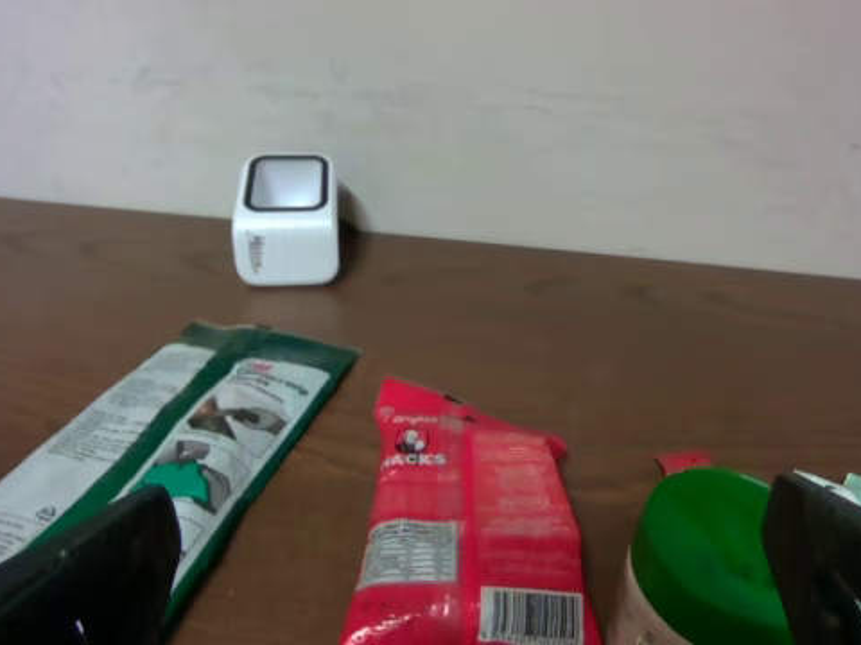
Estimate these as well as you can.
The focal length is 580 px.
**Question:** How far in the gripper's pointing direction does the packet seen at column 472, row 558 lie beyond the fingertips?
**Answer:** Close to 10.9 cm.

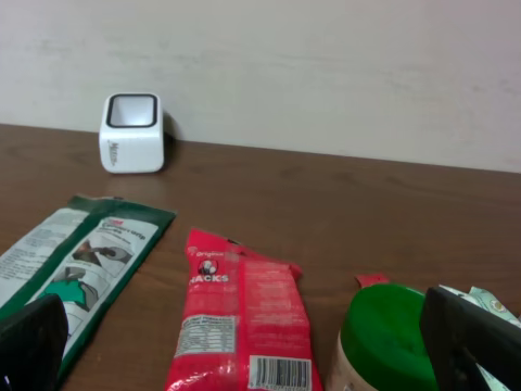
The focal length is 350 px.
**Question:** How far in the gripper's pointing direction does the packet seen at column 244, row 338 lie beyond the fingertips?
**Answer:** Close to 10.9 cm.

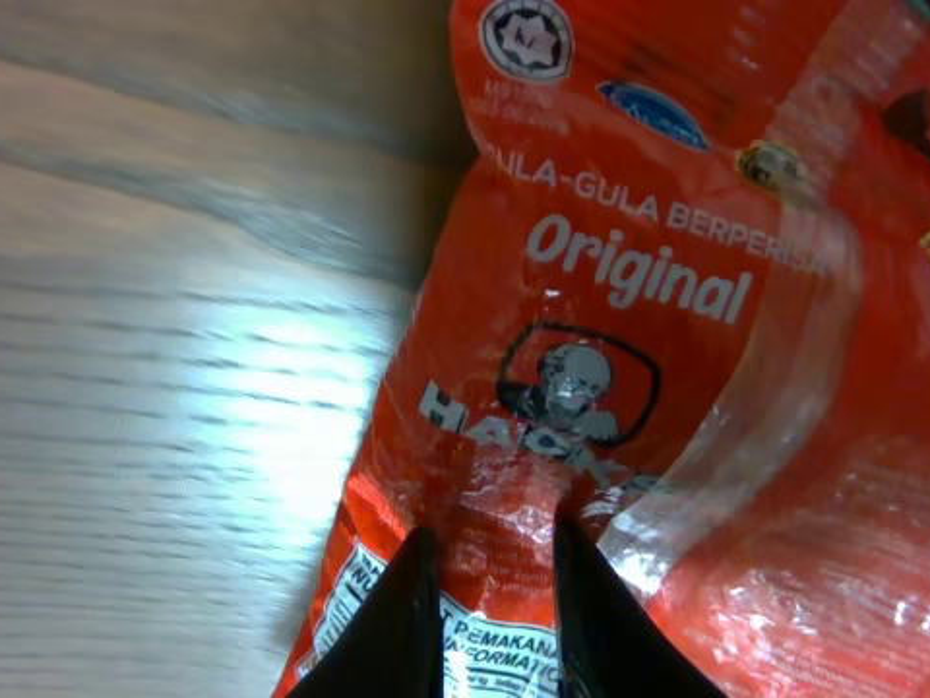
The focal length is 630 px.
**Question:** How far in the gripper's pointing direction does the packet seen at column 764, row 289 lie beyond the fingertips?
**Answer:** Close to 1.9 cm.

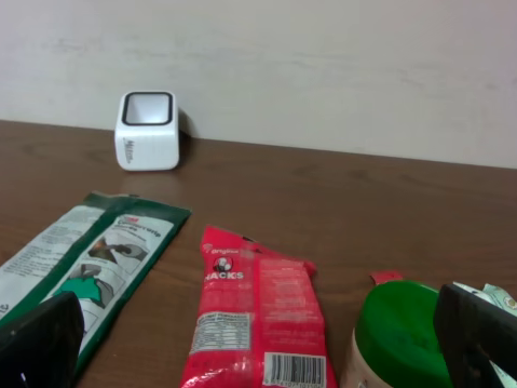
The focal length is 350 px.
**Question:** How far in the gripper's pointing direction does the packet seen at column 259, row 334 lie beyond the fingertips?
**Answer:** Close to 11.0 cm.

